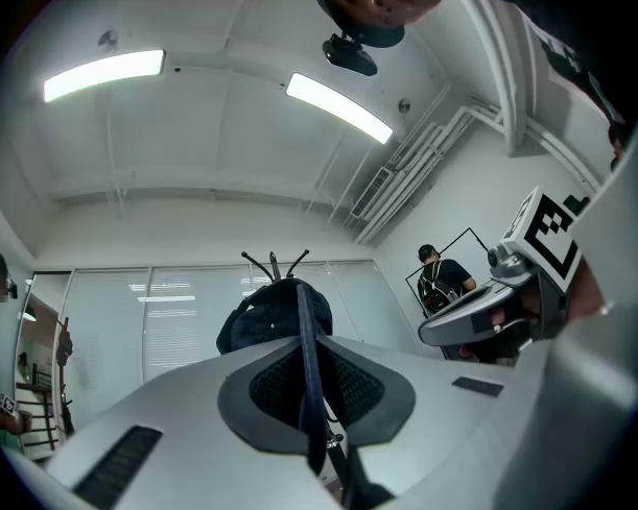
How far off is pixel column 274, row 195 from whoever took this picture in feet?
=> 7.1 feet
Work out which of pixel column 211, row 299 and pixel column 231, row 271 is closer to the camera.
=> Pixel column 211, row 299
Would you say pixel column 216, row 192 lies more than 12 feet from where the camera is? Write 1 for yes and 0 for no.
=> 0
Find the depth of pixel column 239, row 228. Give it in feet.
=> 5.9 feet
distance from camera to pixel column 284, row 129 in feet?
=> 4.7 feet
